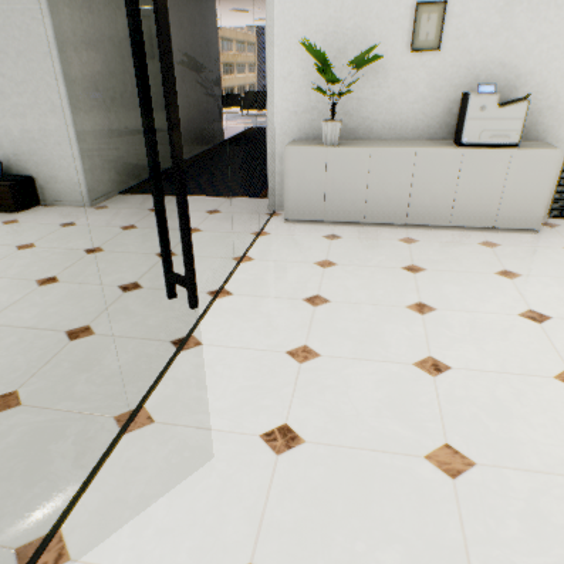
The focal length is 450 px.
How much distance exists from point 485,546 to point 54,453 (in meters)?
1.83

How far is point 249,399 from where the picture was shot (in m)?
2.33

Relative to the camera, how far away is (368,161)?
15.8ft

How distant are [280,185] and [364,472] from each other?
13.8ft

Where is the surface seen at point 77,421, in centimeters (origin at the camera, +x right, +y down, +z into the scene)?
(-102, 70, 216)

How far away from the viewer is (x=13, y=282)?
3.76 m

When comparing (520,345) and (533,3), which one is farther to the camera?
(533,3)

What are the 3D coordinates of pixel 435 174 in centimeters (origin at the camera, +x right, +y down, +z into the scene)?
(151, -103, 476)

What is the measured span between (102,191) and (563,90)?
535 centimetres

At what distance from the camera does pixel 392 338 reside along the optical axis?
2.91 m

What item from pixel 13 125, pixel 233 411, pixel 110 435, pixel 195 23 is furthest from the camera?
pixel 195 23

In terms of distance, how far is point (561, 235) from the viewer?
479cm

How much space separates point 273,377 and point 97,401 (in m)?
0.96

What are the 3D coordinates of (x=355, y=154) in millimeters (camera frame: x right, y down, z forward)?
(732, -1246, 4811)

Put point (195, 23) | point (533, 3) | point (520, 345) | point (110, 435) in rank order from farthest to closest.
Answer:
point (195, 23), point (533, 3), point (520, 345), point (110, 435)

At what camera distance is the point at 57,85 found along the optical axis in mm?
5443

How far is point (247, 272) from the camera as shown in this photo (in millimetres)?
3934

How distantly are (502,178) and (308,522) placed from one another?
4.10 metres

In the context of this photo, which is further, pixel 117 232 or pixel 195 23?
pixel 195 23

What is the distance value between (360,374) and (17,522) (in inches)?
70.1

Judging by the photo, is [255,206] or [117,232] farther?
[255,206]

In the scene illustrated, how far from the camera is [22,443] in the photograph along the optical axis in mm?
2014

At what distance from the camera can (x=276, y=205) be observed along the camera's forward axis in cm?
568
